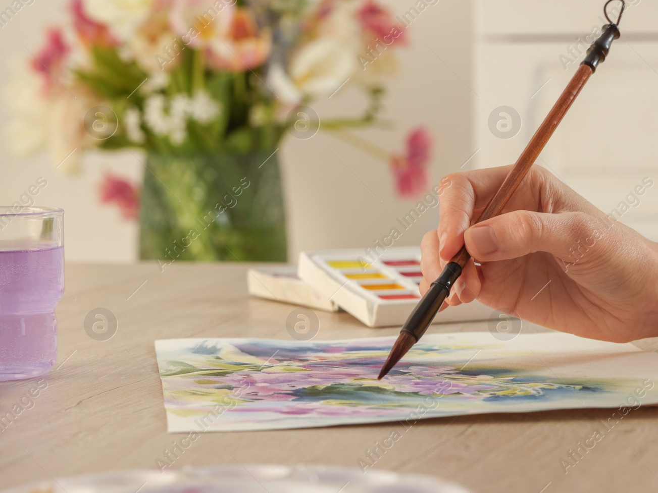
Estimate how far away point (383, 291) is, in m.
1.287
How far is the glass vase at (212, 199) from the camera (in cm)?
199.5
